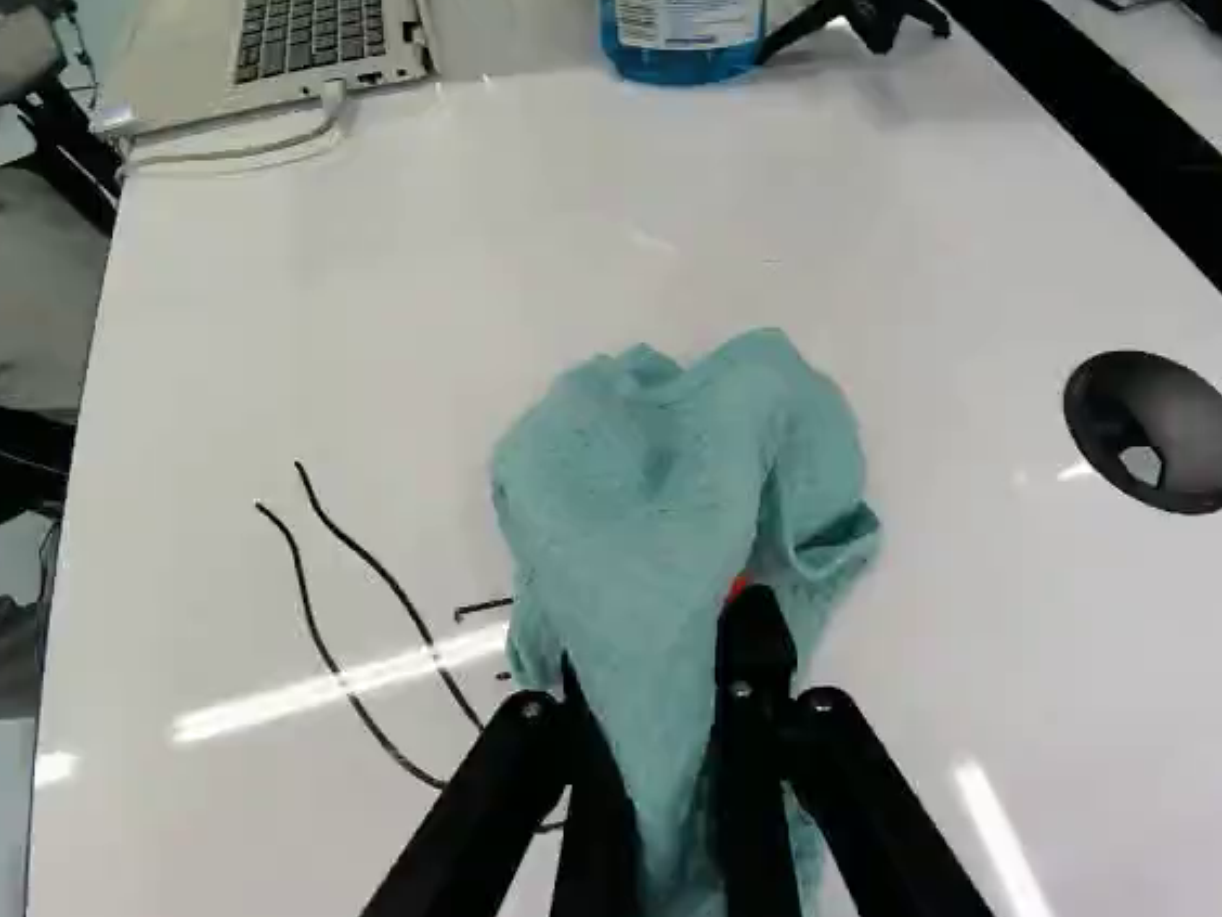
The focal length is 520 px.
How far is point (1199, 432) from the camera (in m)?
0.246
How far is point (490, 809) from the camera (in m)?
0.100
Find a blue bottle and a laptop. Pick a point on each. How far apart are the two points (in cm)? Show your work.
Blue bottle: pixel (685, 20), depth ≈ 31.6 cm
Laptop: pixel (323, 11), depth ≈ 36.2 cm
Difference across the image ≈ 26.7 cm
Depth difference = 36.2 − 31.6 = 4.6 cm
Distance = √(difference across the image² + depth difference²) = √(26.7² + 4.6²) = 27.1 cm
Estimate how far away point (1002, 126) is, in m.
0.340
